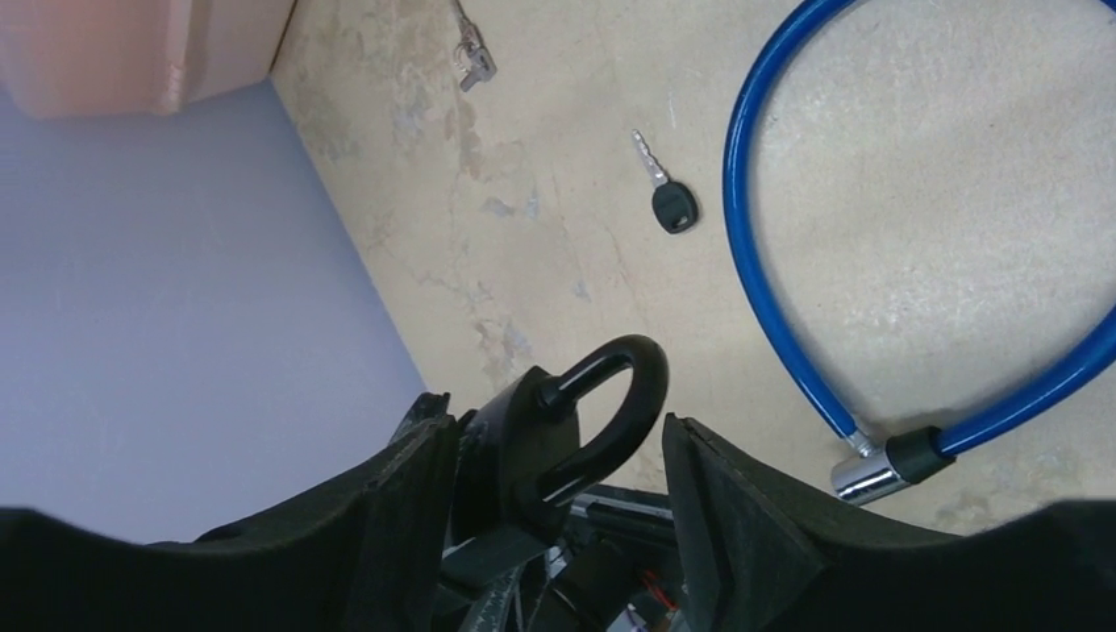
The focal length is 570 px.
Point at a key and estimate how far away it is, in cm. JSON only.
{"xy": [671, 198], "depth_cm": 32.4}
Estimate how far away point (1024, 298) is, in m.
0.232
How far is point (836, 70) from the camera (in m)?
0.243
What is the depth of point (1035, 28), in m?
0.196
